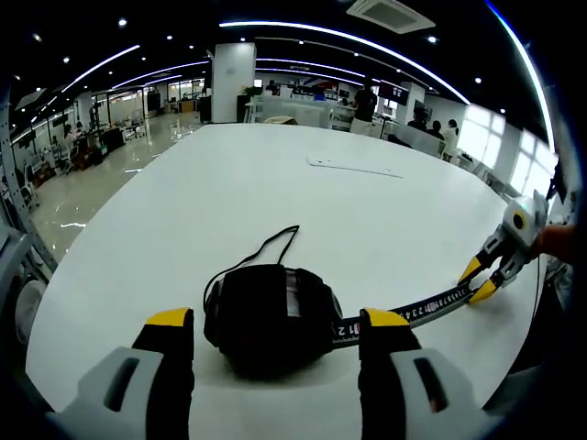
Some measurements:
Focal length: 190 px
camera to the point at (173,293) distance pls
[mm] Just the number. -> 165
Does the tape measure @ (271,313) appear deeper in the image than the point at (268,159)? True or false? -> False
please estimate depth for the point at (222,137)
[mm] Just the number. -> 648
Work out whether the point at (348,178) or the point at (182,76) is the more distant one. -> point at (182,76)
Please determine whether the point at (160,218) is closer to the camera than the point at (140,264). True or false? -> False
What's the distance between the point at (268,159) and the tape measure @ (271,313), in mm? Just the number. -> 440
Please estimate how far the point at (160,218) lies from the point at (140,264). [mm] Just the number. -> 92
